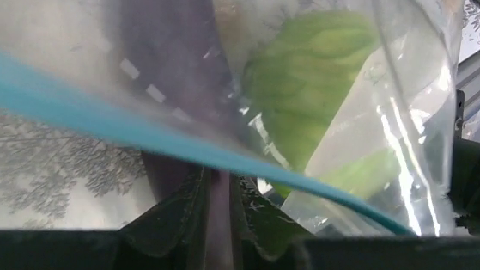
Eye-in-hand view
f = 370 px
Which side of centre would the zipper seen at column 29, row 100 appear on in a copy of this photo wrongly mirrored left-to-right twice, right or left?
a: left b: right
a

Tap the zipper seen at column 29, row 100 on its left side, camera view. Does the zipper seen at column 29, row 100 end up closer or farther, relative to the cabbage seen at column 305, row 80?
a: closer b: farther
a

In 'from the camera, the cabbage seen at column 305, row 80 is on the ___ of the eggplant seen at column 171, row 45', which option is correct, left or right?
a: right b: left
a

